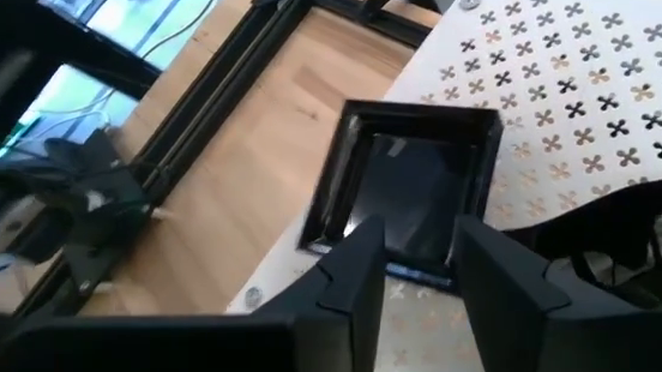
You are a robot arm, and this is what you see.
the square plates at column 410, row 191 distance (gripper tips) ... 39 millimetres
